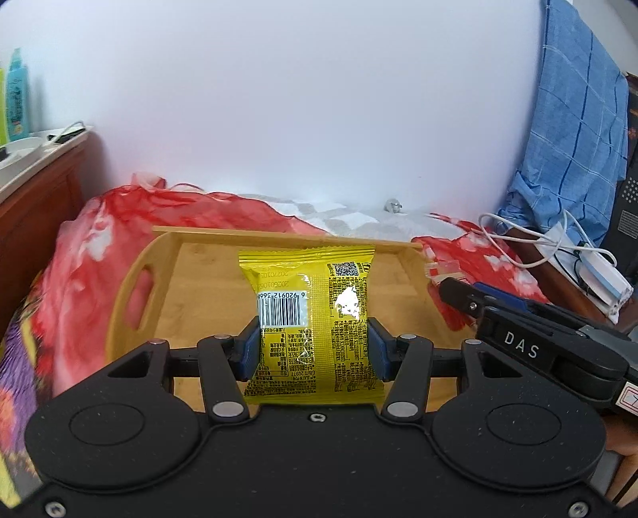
How far into the scene is the spot at pixel (x=501, y=40), counting from the camera? Measure in millimetres. 421
distance camera the spot at pixel (x=332, y=217)
Measure in millimetres. 523
Can you tell how far the spot at pixel (x=528, y=352) is from the camera? Measure in millimetres. 116
What is the depth value of the spot at pixel (x=171, y=242)? Measure in millimetres. 338
Tell me the distance from the camera to the spot at pixel (x=447, y=311). Measure in millimetres. 322
Which of the spot at pixel (x=114, y=359) and the spot at pixel (x=372, y=67) is at the front, depth-wise? spot at pixel (x=114, y=359)
how far is the spot at pixel (x=501, y=40) from the spot at pixel (x=171, y=242) in real life
Measure in millimetres. 728
